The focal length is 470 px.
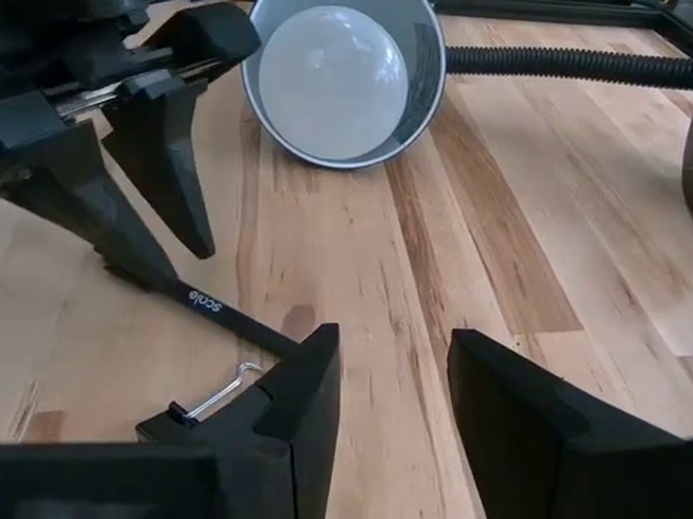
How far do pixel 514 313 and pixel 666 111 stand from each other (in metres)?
0.323

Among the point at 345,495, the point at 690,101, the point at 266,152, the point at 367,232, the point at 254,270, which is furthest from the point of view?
the point at 690,101

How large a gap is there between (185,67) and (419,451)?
0.182m

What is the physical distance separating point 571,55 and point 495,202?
12.8cm

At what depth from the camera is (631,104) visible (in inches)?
17.18

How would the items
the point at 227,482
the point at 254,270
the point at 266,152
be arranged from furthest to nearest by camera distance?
the point at 266,152, the point at 254,270, the point at 227,482

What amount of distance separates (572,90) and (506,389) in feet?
1.499

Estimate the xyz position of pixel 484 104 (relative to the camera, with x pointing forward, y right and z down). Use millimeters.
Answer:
(407, 121, -136)

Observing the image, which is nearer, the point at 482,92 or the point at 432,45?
the point at 432,45

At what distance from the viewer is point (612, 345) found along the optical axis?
9.58 inches

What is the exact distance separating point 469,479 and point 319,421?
0.144 meters

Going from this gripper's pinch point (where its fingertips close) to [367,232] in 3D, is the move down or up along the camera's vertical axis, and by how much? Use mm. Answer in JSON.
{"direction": "up", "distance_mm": 35}

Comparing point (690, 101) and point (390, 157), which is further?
point (690, 101)

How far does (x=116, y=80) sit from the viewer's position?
166mm

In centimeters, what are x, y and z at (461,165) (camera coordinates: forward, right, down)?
(34.1, 8.4, -6.9)

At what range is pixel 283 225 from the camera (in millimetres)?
281

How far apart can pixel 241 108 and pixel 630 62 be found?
0.937 ft

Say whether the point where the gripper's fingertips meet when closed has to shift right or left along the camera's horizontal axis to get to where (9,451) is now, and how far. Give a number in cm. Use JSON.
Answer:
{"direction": "left", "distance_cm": 3.8}

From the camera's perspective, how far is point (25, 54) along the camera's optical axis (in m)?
0.160

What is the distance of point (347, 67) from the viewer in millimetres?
288

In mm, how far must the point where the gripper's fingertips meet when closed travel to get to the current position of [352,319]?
131

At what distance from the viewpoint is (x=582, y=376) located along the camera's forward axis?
0.750ft

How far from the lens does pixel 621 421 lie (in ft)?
0.199

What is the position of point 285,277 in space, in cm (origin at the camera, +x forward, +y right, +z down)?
(25.4, -3.3, 1.0)

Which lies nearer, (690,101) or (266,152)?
(266,152)

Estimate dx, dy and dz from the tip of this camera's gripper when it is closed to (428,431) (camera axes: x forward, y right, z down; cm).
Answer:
(9.4, 2.3, 5.7)

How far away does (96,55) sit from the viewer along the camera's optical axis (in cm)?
16.1
